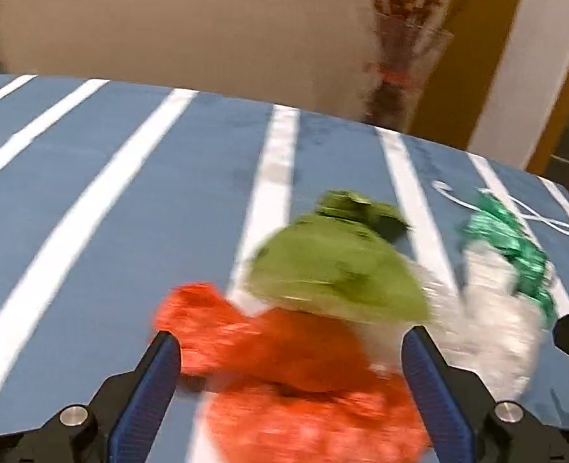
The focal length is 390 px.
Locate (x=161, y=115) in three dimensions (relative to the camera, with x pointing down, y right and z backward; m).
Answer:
(-0.128, -0.136, -0.409)

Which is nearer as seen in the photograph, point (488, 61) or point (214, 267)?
point (214, 267)

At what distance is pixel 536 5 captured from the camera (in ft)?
2.175

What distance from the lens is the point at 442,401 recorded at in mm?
79

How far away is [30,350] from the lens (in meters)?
0.173

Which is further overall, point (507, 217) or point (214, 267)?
point (507, 217)

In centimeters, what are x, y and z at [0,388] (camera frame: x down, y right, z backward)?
(7.9, -14.5, -15.0)

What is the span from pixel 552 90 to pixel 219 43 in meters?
0.826

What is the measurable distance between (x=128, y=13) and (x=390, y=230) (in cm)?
82.2

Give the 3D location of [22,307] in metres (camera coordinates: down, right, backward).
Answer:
(0.044, -0.153, -0.191)

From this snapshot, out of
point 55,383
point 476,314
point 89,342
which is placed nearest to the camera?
point 55,383

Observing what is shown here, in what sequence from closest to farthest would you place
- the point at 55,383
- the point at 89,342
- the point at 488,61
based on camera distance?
the point at 55,383
the point at 89,342
the point at 488,61

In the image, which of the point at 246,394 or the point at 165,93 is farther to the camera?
the point at 165,93

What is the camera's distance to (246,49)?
829 mm

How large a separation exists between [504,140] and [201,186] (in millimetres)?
879

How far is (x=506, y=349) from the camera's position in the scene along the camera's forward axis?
0.191m

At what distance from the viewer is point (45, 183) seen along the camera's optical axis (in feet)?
0.928

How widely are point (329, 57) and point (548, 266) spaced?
2.234 feet

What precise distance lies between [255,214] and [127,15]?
772mm

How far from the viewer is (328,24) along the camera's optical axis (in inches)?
30.71

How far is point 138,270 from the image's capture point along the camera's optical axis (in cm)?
23.3

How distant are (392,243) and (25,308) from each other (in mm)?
262

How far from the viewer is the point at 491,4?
0.675 metres
